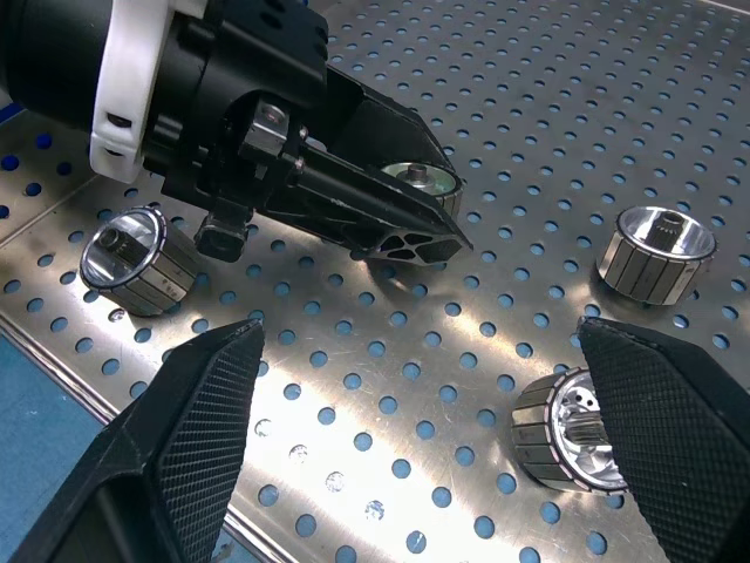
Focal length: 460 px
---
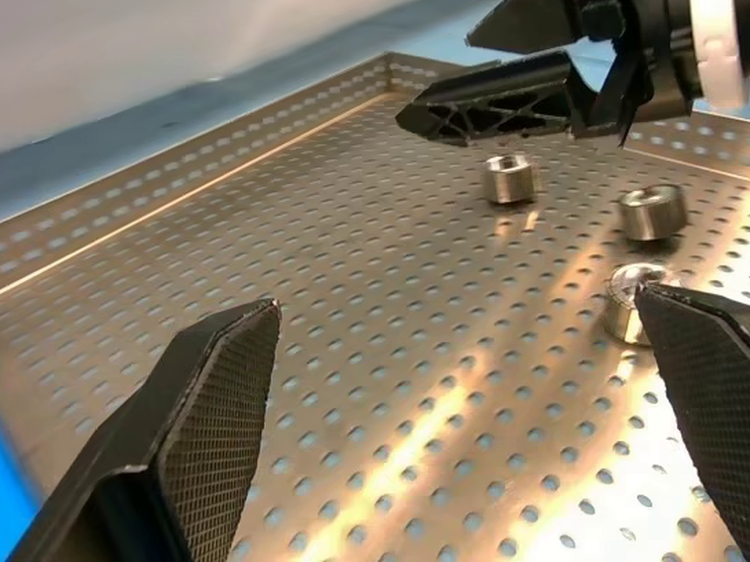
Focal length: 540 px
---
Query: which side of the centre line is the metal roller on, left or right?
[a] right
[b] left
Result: [a] right
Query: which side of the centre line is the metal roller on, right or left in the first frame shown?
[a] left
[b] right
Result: [a] left
